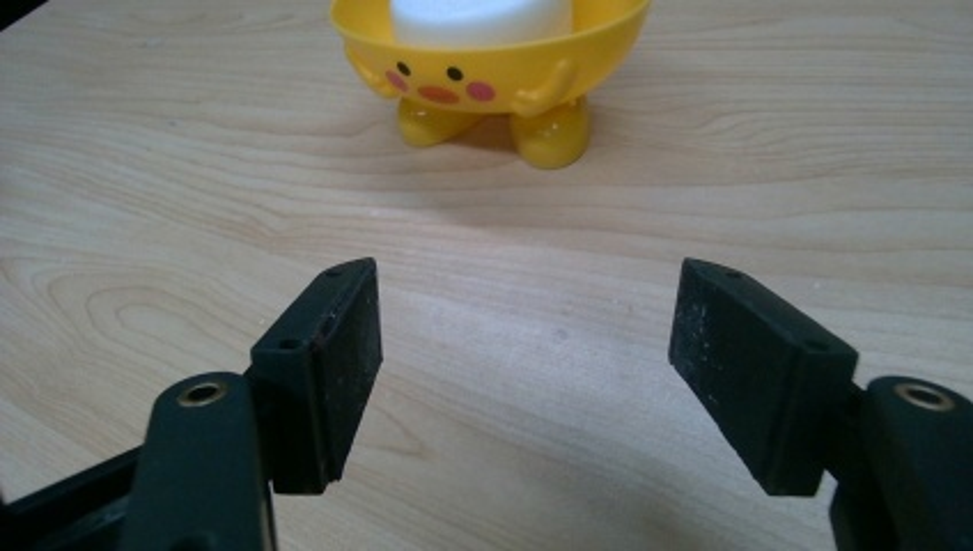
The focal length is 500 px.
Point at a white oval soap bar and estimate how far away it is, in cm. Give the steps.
Location: (437, 24)
Endpoints: (393, 24), (570, 24)
Apparent size = 570 - 393 = 177 px
True size ≈ 6.1 cm
Depth = focal length * true size / apparent size = 500 * 6.1 / 177 = 17.2 cm
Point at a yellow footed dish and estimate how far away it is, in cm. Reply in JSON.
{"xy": [524, 81], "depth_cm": 16.2}
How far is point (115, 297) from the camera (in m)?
0.211
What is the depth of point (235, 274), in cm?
20.3
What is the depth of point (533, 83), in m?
0.163
